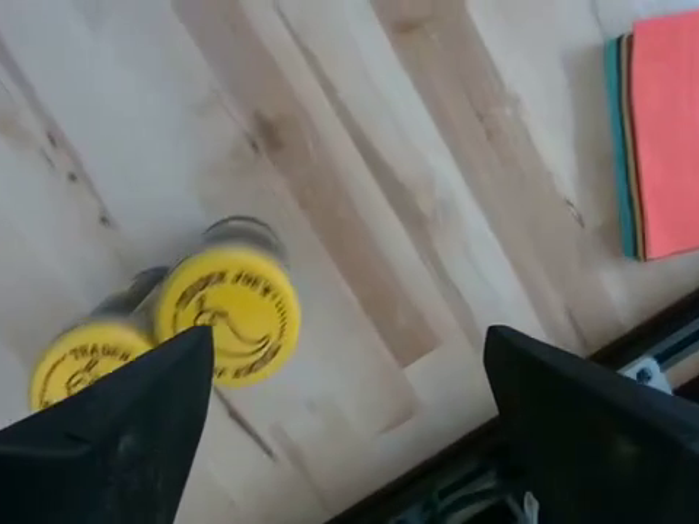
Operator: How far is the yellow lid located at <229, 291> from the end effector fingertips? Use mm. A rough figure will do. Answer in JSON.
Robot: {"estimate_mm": 58}
